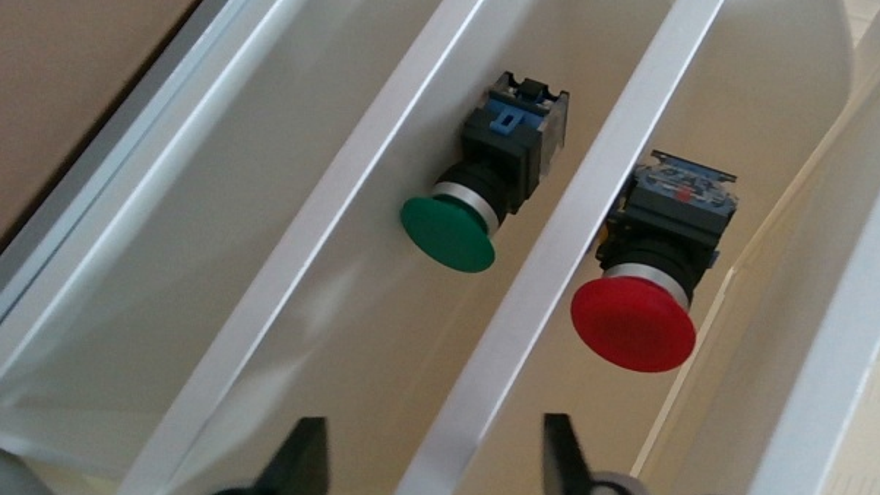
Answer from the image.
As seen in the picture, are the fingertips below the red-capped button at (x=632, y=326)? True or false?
True.
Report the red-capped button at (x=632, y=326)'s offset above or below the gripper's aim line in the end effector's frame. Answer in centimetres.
The up/down move of the end effector in its own frame that lines it up with the red-capped button at (x=632, y=326) is 3.0 centimetres up.
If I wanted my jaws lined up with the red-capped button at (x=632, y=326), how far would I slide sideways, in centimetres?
Taken left-right from the claw, the red-capped button at (x=632, y=326) is located 6.0 centimetres to the right.
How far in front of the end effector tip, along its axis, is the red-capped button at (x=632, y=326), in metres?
The forward offset of the red-capped button at (x=632, y=326) from the gripper's fingertips along the gripper's pointing direction is 0.016 metres.
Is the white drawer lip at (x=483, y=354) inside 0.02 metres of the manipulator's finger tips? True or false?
False.
